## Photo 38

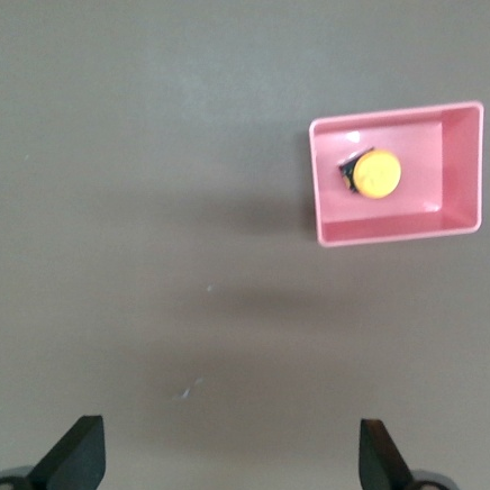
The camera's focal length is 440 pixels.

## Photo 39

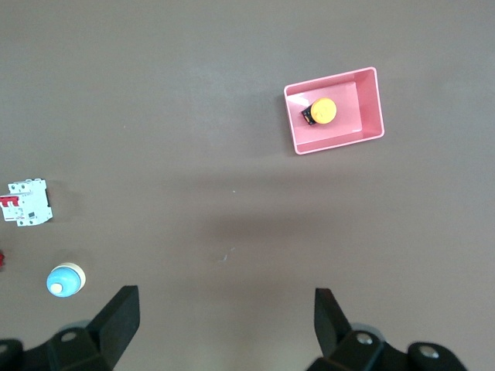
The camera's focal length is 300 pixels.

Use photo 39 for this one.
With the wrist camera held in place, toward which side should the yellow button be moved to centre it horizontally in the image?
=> left
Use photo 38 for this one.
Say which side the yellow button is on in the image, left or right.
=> right
